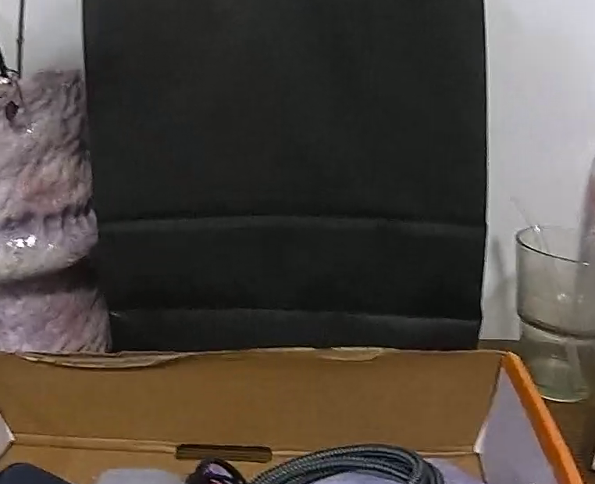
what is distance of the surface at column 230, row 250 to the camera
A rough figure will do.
37 cm

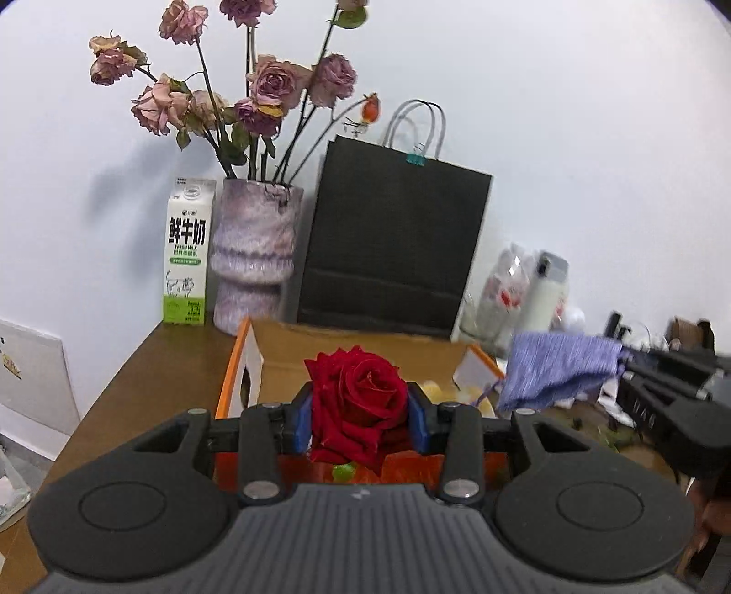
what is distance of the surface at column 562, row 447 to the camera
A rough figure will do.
8 cm

